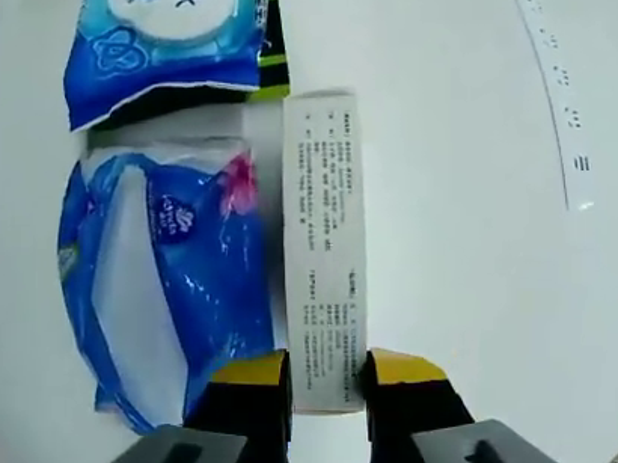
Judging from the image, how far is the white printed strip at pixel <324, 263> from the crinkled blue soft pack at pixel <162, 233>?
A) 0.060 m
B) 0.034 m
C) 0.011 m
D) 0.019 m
A
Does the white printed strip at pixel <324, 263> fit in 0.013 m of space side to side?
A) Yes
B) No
B
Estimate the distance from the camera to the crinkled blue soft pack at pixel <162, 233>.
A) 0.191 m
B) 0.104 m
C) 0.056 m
B
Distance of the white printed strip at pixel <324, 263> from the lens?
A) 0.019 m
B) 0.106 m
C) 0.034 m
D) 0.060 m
B
